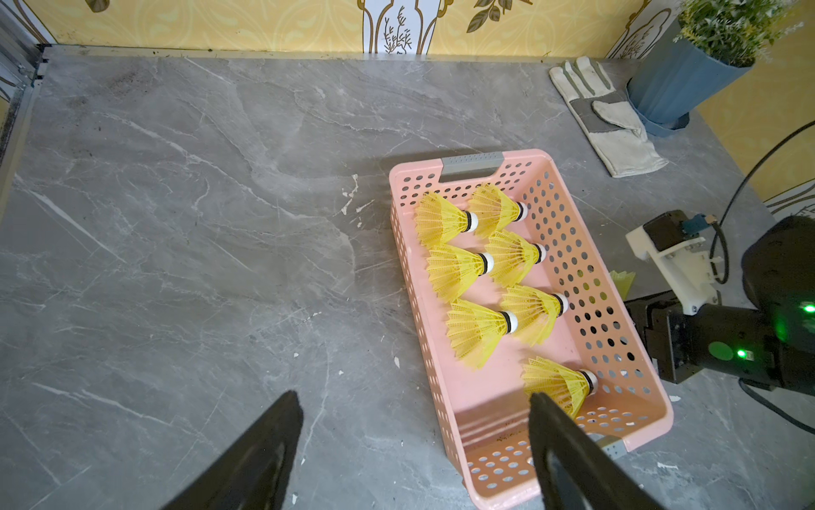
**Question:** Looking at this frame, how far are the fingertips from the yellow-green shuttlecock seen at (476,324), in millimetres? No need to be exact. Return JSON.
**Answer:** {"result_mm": 218}

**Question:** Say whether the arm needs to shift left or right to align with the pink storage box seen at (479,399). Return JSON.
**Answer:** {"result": "right"}

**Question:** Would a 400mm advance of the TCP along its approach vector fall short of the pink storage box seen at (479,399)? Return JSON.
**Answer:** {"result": false}

